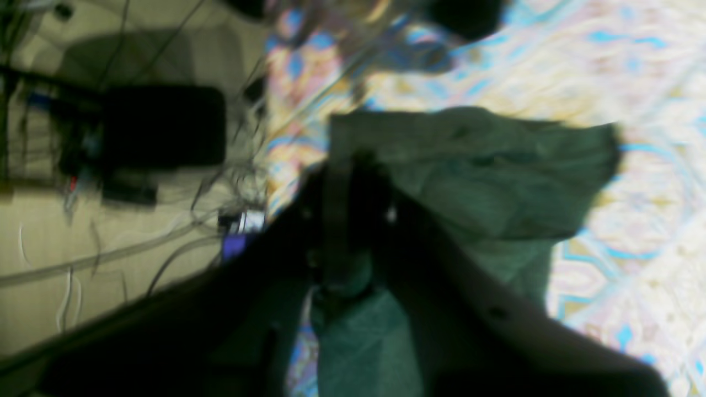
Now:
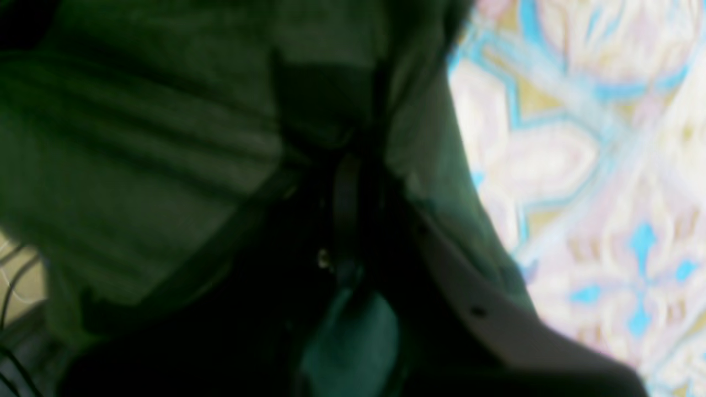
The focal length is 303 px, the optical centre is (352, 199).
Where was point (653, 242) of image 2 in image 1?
[631, 339]
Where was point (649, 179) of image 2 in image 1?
[631, 302]
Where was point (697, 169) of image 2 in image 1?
[656, 303]
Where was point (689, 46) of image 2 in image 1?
[654, 242]
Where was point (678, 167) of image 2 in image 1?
[646, 299]
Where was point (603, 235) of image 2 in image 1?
[603, 326]
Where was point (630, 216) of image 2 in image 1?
[619, 319]
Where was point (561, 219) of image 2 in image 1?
[582, 310]
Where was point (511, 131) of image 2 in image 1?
[564, 257]
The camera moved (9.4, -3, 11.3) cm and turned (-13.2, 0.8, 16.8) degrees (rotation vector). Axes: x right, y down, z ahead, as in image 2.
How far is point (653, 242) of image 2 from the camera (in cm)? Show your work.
Match in image 1: (631, 339)
Lens distortion: small
With the camera's turn undone = (631, 339) rotated by (13.2, -0.8, -16.8) degrees = (628, 182)
Shift in y = 182 − 242 = -60 px
Pixels from centre = 182 − 199 = -17 px
Depth = (focal length × move down − pixels from centre × move ahead) / shift = (303 × (-3) − (-17) × 11.3) / (-60) = (-909 − (-192.1)) / (-60) = -716.9 / (-60) = 11.9 cm
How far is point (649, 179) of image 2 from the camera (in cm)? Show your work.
Match in image 1: (631, 302)
Lens distortion: small
With the camera's turn undone = (631, 302) rotated by (13.2, -0.8, -16.8) degrees = (625, 149)
Shift in y = 149 − 179 = -30 px
Pixels from centre = 149 − 199 = -50 px
Depth = (focal length × move down − pixels from centre × move ahead) / shift = (303 × (-3) − (-50) × 11.3) / (-30) = (-909 − (-565)) / (-30) = -344 / (-30) = 11.5 cm
